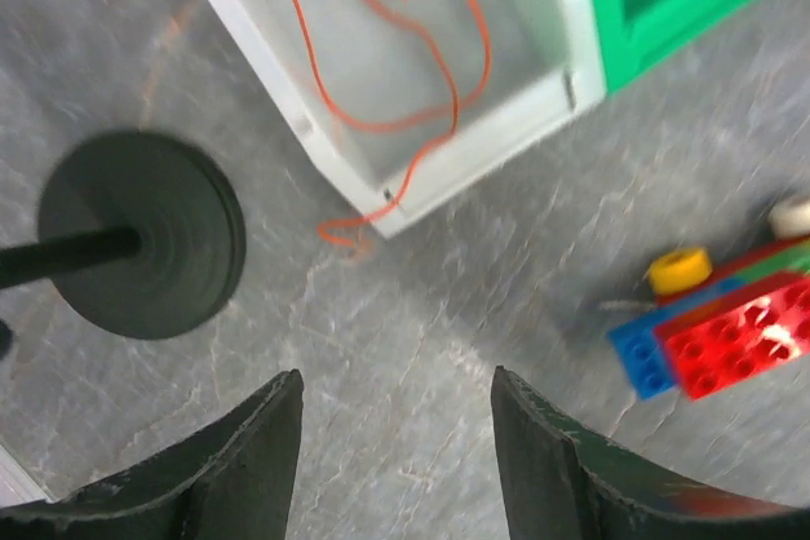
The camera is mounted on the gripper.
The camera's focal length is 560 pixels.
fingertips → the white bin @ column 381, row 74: 193 millimeters.
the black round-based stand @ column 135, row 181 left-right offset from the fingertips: 138 millimeters left.
